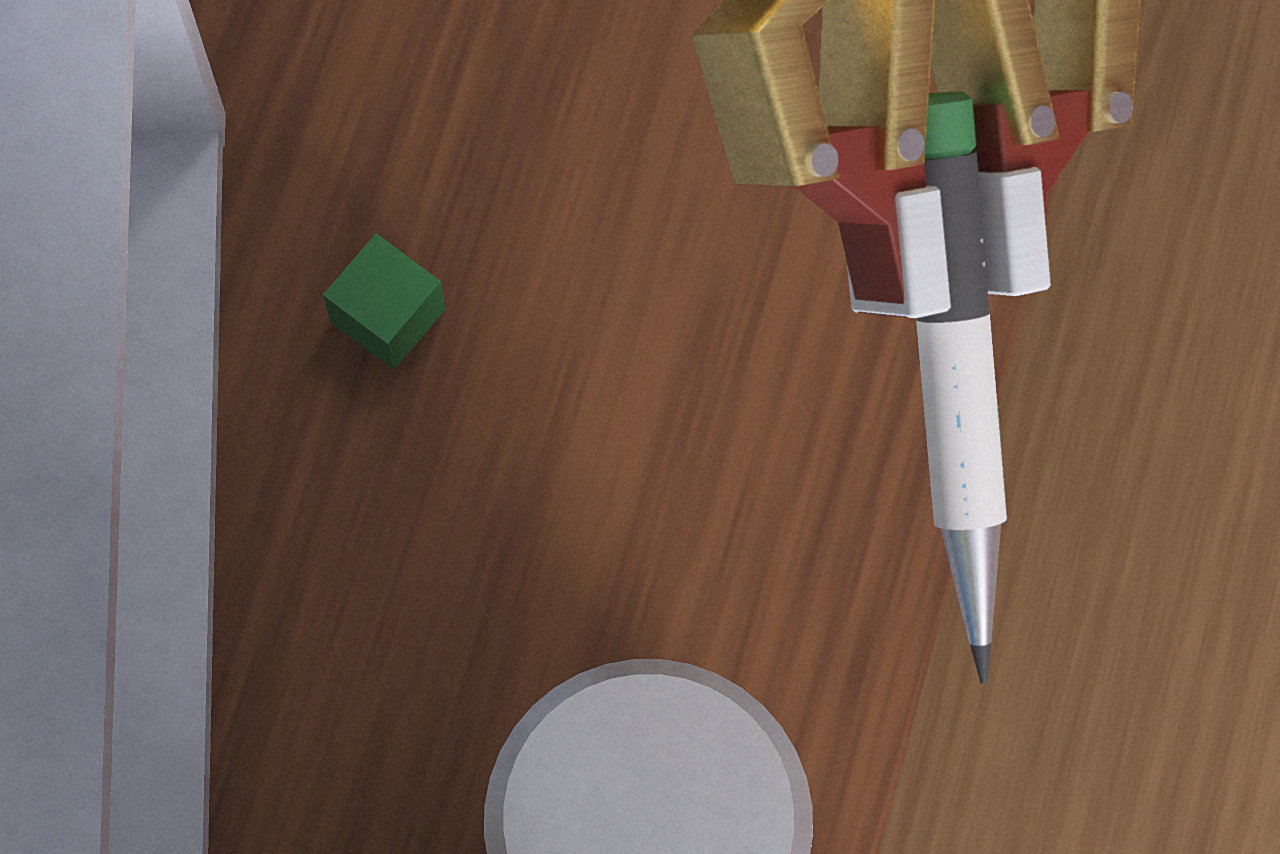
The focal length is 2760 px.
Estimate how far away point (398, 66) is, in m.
0.73
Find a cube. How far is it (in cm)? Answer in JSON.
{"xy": [384, 301], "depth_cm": 68.6}
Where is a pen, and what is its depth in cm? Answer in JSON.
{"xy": [962, 379], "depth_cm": 39.9}
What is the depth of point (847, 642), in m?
0.68
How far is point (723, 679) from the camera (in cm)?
56.0
